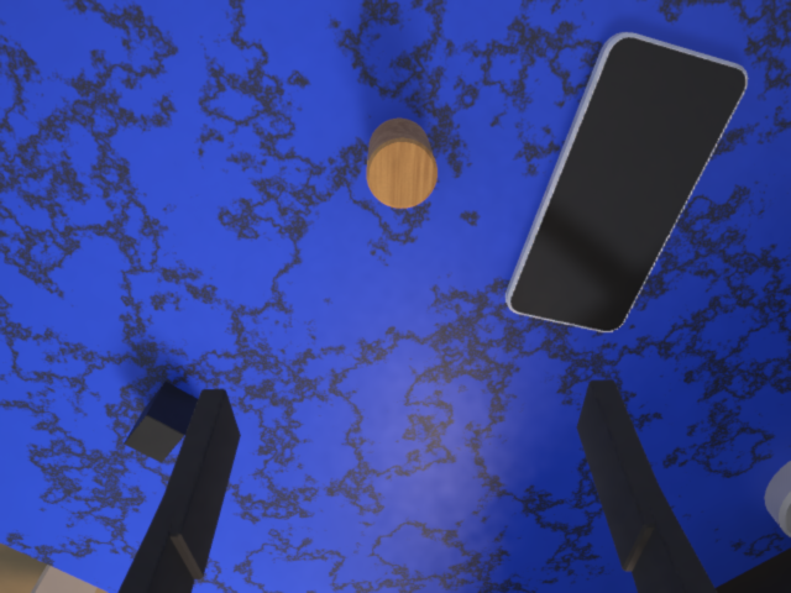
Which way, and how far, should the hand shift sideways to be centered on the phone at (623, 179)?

Should be 0.121 m to the right.

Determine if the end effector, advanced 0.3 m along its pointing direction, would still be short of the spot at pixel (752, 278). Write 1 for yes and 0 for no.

0

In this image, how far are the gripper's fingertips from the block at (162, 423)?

About 0.253 m straight-line.

